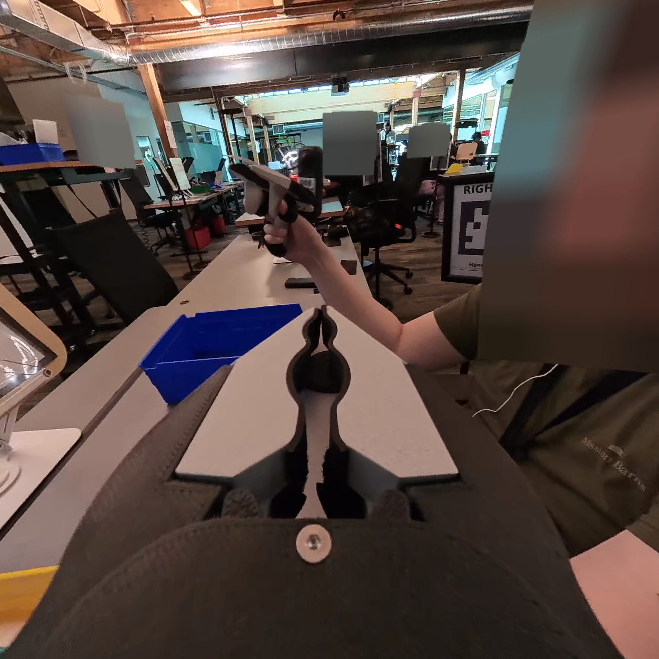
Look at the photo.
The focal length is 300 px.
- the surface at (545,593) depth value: 47 mm
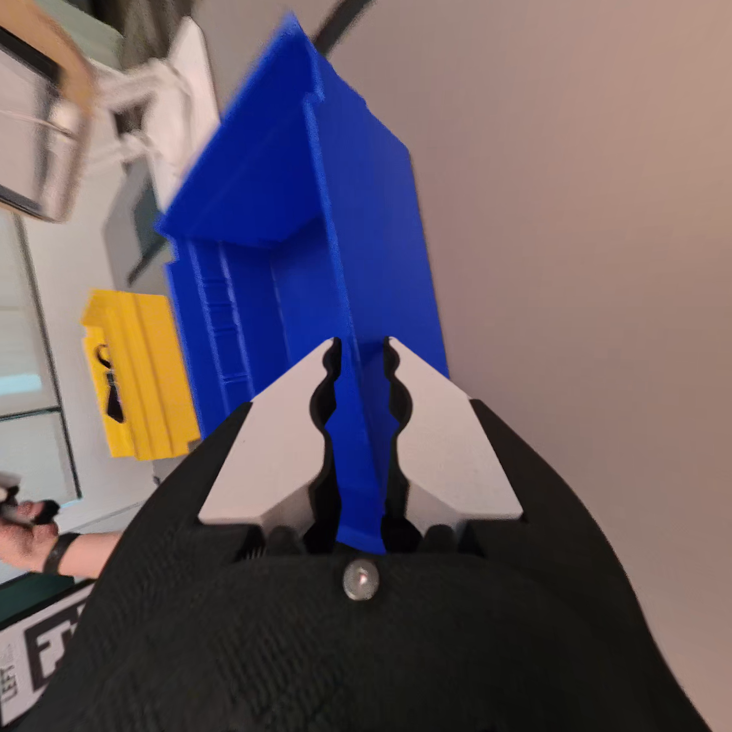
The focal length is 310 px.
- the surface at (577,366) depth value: 168 mm
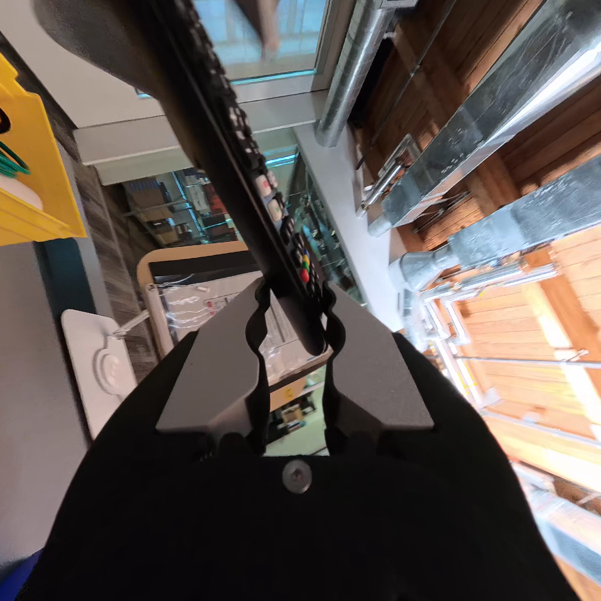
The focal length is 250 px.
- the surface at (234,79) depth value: 2834 mm
